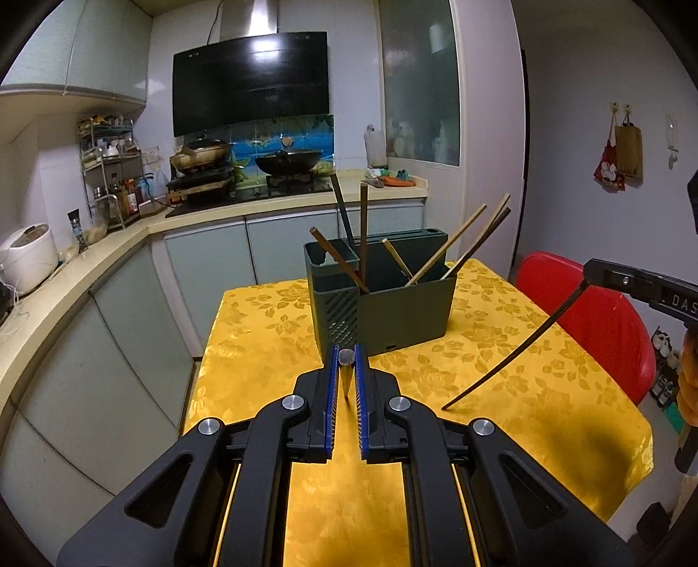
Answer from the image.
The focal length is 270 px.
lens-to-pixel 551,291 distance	28.8 inches.
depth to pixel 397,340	15.5 inches.
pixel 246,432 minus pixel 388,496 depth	-5.3 inches.
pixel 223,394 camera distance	12.8 inches.
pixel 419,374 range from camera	14.0 inches.
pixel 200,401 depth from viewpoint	12.2 inches.
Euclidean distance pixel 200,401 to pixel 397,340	12.0 inches.
